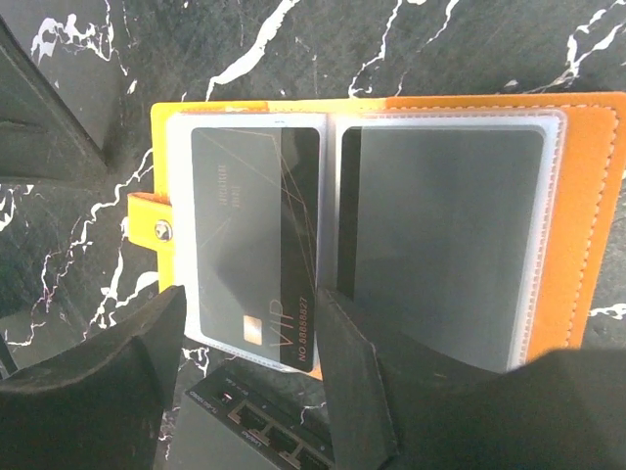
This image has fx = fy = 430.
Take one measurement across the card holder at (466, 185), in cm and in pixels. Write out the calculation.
Physical span: about 17.1 cm
Edge pixels: (133, 242), (607, 231)
Apparent span = sqrt((607 - 133)^2 + (242 - 231)^2) = 474 px
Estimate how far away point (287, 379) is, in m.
0.178
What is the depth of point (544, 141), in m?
0.100
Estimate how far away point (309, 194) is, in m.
0.138
